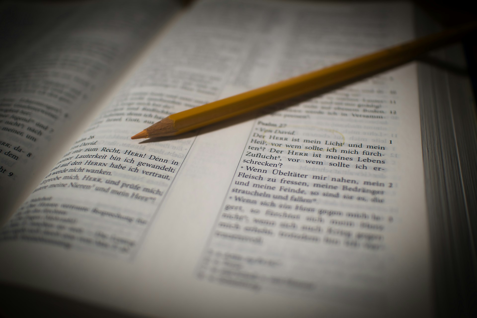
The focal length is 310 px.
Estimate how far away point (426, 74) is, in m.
0.124
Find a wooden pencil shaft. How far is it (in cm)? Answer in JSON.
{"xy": [311, 82], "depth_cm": 11.8}
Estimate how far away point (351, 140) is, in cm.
10.4
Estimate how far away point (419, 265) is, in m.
0.081
